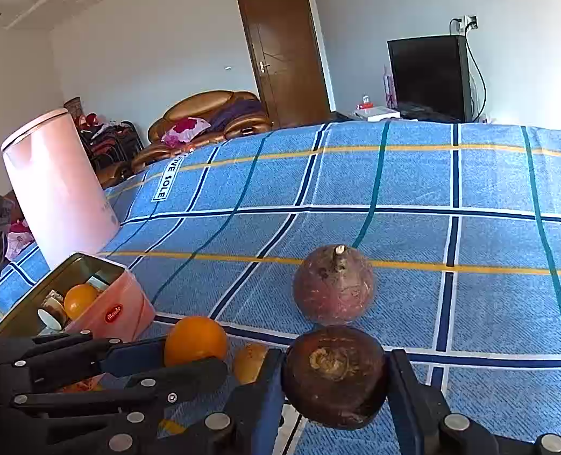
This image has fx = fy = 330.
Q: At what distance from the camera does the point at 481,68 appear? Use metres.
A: Approximately 1.256 m.
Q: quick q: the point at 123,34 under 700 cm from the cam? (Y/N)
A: Y
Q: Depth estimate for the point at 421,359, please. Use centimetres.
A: Roughly 15.4 cm from the viewpoint.
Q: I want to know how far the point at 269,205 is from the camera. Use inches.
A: 14.1 in.
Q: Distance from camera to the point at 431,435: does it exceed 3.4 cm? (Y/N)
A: Y
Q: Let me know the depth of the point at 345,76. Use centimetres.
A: Approximately 353.3 cm.
